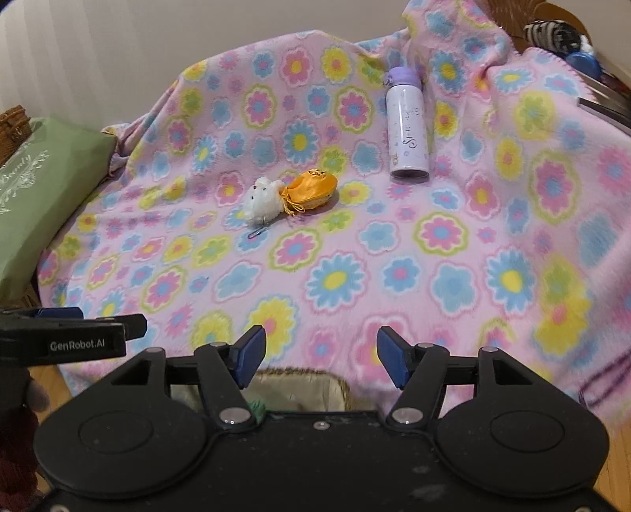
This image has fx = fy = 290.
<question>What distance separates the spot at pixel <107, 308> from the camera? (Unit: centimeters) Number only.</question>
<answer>34.7</answer>
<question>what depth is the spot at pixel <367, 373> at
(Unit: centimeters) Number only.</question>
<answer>24.0</answer>
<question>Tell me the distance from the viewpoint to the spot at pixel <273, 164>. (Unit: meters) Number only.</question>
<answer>0.495</answer>
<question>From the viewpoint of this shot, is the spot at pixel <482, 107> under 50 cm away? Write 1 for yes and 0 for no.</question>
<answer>1</answer>
